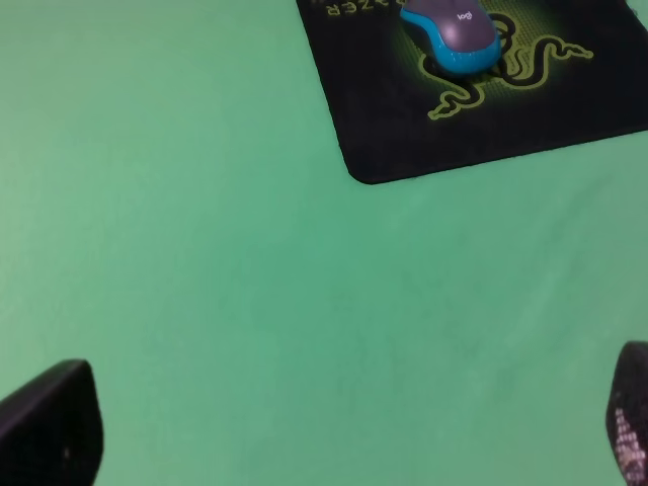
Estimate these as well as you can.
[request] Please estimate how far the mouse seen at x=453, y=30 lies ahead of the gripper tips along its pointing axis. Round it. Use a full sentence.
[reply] The forward offset of the mouse seen at x=453, y=30 from the gripper's fingertips along the approach axis is 0.40 metres.
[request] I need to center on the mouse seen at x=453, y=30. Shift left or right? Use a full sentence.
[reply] The mouse seen at x=453, y=30 is positioned to the gripper's right.
